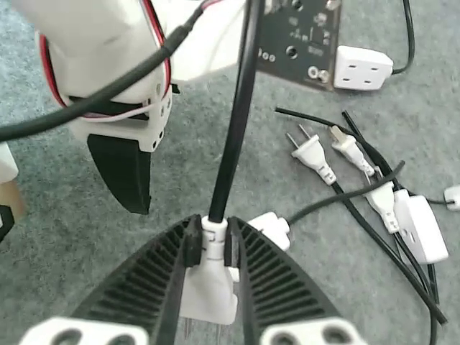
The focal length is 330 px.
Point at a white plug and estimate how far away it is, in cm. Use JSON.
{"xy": [363, 70], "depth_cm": 26.0}
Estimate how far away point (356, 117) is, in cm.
28.0
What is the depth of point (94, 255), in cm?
20.5
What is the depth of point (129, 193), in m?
0.16
